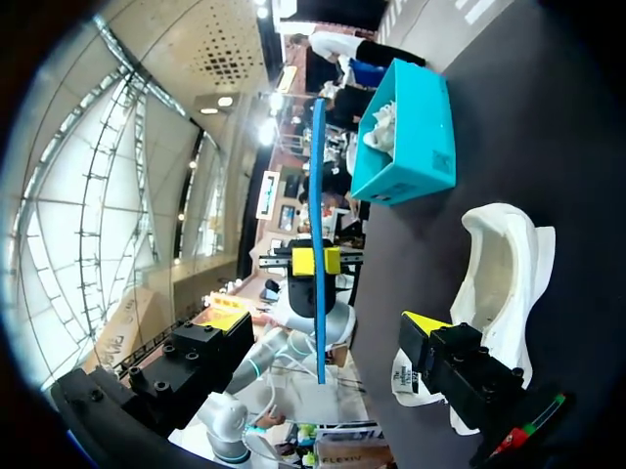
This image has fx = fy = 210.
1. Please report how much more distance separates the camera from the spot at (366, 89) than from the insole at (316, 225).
Approx. 2.100 meters
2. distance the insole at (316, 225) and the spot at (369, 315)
Approx. 0.656 meters
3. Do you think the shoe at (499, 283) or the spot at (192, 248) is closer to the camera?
The shoe at (499, 283)
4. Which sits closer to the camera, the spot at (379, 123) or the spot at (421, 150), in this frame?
The spot at (421, 150)
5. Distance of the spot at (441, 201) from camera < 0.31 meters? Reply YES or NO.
NO
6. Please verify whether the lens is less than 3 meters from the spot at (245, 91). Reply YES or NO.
NO
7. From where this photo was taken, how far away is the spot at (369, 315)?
Approx. 0.717 meters
